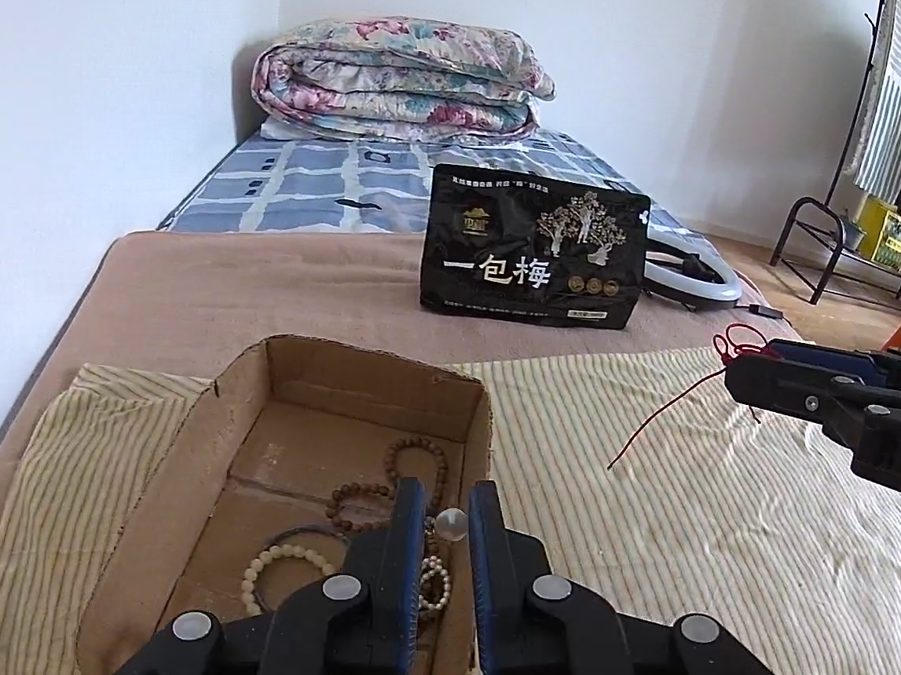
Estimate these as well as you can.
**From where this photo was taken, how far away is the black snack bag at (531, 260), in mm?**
about 482 millimeters

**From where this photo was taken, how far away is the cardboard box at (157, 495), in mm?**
about 223 millimeters

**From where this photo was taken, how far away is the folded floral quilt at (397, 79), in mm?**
about 1008 millimeters

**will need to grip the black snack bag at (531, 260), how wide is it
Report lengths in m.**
about 0.149 meters

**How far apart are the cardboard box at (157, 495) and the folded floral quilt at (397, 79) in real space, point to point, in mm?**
about 1097 millimeters

